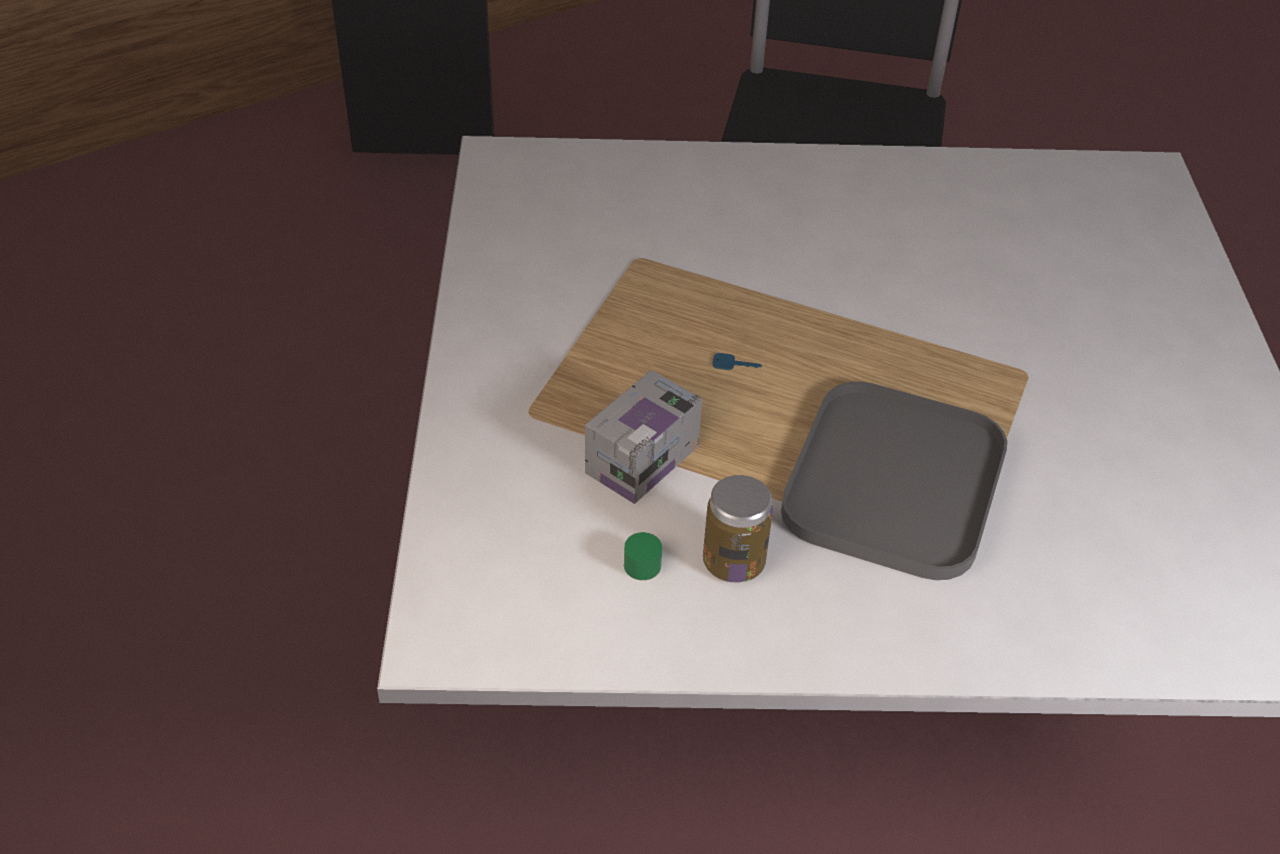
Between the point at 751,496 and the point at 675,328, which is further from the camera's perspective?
the point at 675,328

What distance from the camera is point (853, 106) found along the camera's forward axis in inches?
118.59

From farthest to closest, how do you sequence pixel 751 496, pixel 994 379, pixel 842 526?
pixel 994 379 > pixel 842 526 > pixel 751 496

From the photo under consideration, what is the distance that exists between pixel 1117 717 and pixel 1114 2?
2.568m

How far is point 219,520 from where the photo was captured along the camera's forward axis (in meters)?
2.771

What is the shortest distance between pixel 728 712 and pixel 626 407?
3.506ft

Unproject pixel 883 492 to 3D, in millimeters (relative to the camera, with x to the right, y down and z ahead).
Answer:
(271, 73, 1601)

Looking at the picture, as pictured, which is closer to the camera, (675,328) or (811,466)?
(811,466)

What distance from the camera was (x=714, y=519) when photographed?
1.459m

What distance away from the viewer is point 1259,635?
148.2 cm

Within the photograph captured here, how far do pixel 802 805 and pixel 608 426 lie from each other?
1.073 metres

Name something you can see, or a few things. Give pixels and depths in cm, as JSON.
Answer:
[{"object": "jar", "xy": [737, 528], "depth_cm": 144.9}, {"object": "box", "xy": [642, 436], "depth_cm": 154.6}]

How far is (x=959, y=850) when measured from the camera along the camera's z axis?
2.324 m

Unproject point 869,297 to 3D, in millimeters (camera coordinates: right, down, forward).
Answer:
(295, -166, 1845)

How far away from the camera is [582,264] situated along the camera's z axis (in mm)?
1876

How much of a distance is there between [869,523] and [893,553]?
1.84 inches

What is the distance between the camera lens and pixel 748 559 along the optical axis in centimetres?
148.0

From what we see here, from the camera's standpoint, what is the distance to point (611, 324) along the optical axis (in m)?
1.791
